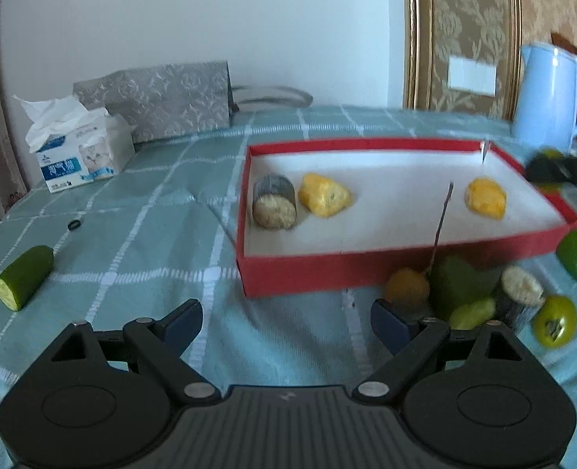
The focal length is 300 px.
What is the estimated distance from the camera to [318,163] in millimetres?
326

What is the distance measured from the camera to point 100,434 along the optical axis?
39 millimetres

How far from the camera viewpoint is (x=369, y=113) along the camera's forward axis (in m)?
0.548

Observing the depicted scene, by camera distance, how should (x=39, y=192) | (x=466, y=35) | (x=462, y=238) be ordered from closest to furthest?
(x=462, y=238)
(x=39, y=192)
(x=466, y=35)

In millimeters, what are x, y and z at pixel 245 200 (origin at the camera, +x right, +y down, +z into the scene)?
(-34, -27, 231)

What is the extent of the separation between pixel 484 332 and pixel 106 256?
0.871ft

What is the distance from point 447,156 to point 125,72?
51.6 cm

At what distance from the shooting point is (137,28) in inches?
22.53

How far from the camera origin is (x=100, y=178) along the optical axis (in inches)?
13.91

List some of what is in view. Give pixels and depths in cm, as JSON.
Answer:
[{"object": "small orange round fruit", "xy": [406, 287], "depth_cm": 15.9}]

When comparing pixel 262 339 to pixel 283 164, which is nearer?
pixel 262 339

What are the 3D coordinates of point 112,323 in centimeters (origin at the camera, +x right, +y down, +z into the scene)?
(-11.7, 6.0, 16.7)

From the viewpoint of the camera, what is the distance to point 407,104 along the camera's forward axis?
2.167ft

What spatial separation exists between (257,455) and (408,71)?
78.0 cm

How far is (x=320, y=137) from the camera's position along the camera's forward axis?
42.7 centimetres

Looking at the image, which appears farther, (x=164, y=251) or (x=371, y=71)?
(x=371, y=71)

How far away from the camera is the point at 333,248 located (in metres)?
0.218

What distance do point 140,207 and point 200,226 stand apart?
86mm
